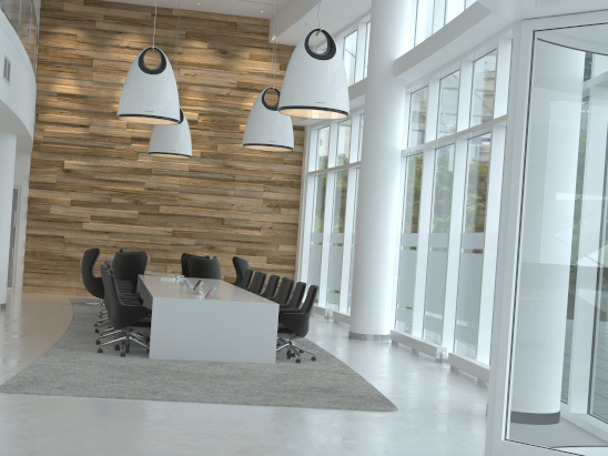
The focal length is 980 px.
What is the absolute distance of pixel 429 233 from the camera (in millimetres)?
15326

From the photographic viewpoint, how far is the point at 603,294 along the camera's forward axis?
6.30 m

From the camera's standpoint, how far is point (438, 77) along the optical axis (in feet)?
50.0

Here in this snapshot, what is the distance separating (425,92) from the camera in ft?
52.9

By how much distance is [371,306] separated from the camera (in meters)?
15.9

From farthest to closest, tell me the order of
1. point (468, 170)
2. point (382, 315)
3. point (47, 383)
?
point (382, 315)
point (468, 170)
point (47, 383)

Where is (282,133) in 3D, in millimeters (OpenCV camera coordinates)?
(-357, -1578, 16609)

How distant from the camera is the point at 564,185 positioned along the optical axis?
655 centimetres

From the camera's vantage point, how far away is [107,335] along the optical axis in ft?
41.9

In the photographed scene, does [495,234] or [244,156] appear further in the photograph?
[244,156]

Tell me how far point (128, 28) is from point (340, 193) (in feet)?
20.7

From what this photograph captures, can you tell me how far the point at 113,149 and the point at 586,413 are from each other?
17716mm

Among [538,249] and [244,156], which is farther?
[244,156]

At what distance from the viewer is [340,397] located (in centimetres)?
950

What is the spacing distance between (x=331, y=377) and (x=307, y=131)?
42.0ft

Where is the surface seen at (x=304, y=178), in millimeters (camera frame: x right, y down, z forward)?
(20, -1162, 23080)

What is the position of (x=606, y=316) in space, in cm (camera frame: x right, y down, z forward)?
(196, 57, 628)

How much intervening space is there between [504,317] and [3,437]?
3.55m

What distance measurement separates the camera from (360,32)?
2007 cm

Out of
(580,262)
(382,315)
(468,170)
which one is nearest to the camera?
(580,262)

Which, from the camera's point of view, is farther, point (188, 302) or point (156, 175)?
point (156, 175)

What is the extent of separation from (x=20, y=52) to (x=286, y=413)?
8.55 meters

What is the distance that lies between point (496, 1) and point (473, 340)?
721cm
